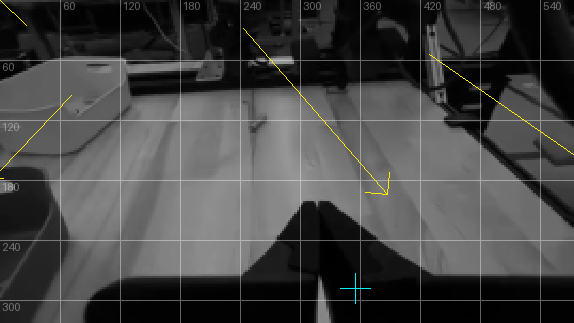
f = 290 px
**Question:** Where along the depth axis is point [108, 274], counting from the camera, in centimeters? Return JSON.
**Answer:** {"answer_cm": 27}

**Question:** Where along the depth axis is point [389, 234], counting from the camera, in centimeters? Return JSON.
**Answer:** {"answer_cm": 30}

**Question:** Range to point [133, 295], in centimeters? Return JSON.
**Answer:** {"answer_cm": 3}

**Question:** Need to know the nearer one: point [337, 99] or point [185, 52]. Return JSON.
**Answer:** {"answer": "point [337, 99]"}

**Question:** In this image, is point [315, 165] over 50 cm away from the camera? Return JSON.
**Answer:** {"answer": false}

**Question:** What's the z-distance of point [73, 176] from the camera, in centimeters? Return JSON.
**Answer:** {"answer_cm": 38}

